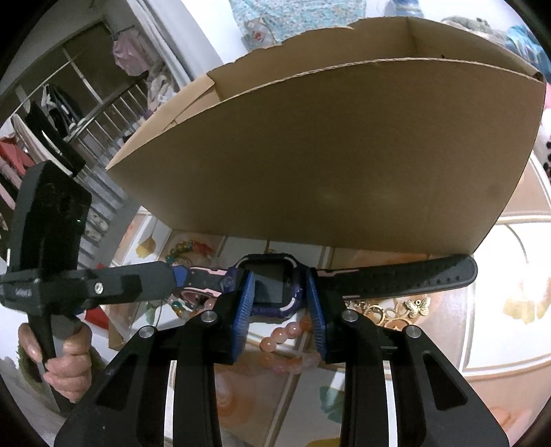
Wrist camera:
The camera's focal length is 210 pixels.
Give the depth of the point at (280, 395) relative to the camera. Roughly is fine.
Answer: Approximately 0.09 metres.
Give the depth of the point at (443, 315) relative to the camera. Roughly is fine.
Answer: Approximately 0.08 metres.
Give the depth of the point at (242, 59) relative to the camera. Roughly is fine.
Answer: Approximately 0.21 metres.
